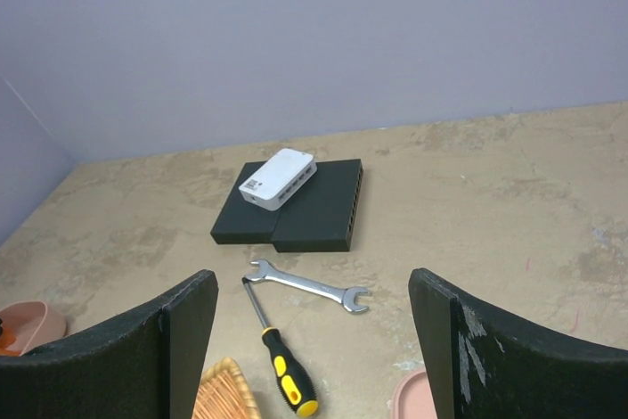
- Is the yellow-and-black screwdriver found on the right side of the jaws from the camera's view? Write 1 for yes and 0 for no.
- 0
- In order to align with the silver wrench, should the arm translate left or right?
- right
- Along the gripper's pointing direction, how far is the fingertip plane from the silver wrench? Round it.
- ~16cm
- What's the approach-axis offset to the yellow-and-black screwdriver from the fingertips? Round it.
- ~5cm
